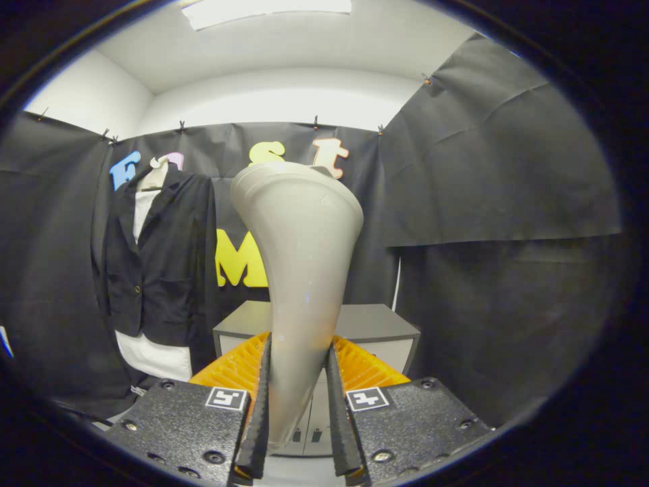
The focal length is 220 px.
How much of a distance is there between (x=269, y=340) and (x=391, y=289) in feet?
3.298

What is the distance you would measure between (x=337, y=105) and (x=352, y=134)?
271mm

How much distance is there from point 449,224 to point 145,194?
3.227ft

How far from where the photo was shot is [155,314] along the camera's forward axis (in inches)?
18.08

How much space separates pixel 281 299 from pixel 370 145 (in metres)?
1.167

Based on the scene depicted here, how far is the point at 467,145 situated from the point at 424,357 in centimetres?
88.0

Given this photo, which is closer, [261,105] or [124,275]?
[124,275]

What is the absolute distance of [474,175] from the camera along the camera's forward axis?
474 millimetres

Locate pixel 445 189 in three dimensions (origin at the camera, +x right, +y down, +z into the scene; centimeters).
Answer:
(39.2, -19.6, 59.8)

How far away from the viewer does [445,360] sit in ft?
1.879

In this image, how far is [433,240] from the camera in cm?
68.0

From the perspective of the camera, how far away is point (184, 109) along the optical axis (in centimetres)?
102.9

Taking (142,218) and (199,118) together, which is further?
(199,118)

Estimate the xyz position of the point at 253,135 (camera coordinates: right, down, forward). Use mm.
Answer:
(-373, -682, 1007)

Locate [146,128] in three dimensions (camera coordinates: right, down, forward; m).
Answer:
(-1.331, -1.043, 0.992)

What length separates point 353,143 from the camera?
3.458ft

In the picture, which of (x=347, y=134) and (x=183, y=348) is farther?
(x=347, y=134)

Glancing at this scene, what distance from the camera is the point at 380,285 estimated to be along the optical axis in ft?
3.443

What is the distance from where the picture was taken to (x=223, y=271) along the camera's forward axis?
918mm

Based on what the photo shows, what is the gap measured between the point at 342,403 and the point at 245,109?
150.9 centimetres

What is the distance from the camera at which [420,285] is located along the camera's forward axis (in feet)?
2.747
